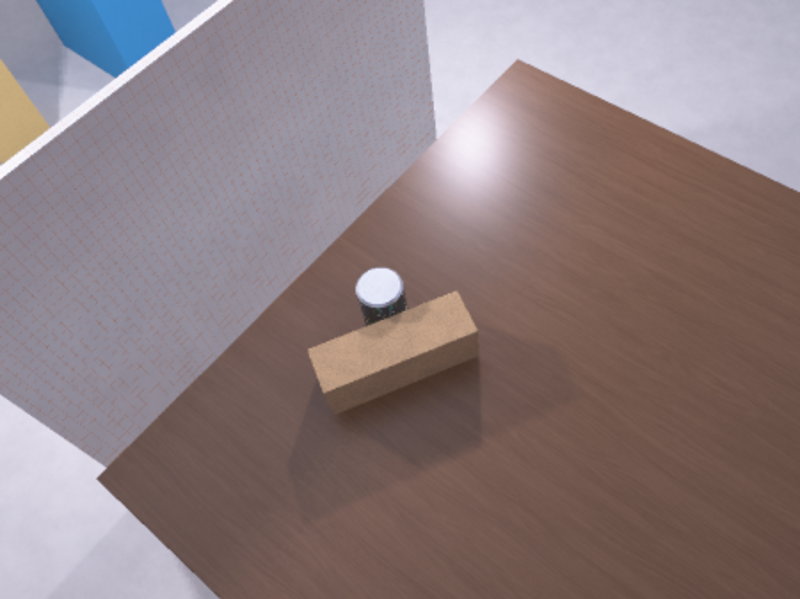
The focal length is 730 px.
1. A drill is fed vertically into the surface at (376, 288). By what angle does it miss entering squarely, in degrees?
0 degrees
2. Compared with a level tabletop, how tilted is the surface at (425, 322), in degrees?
0 degrees
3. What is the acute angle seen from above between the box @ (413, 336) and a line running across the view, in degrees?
21 degrees
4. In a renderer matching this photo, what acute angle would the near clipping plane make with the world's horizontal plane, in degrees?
32 degrees
